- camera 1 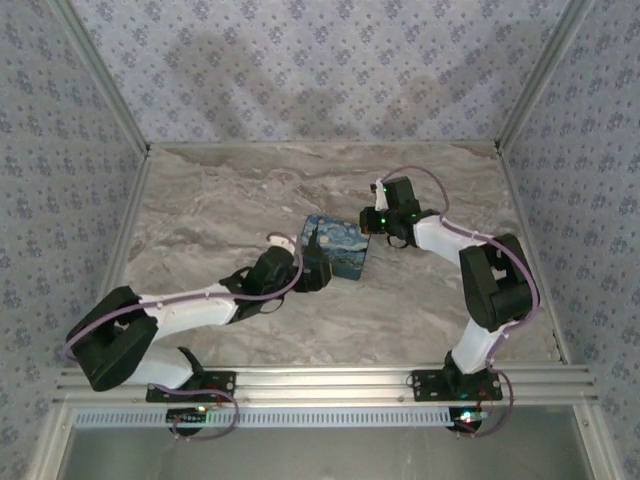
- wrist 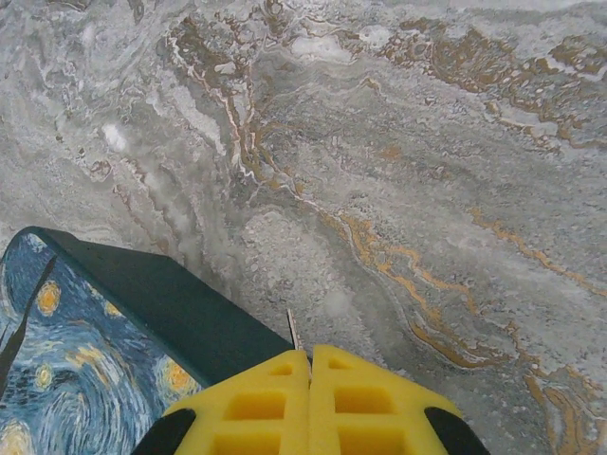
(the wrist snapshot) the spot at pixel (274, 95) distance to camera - 21 cm
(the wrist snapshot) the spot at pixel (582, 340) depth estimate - 13 cm
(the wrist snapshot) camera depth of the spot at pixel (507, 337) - 14 cm
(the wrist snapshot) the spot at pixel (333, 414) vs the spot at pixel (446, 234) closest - the spot at pixel (333, 414)
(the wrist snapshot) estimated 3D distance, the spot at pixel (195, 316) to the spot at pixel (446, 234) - 11 cm
